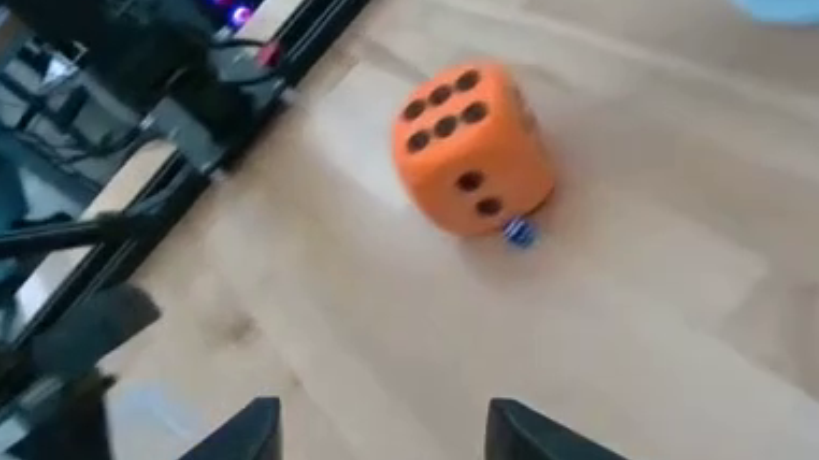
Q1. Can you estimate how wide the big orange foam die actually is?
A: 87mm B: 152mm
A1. A

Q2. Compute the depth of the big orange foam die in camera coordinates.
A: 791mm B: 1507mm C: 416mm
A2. C

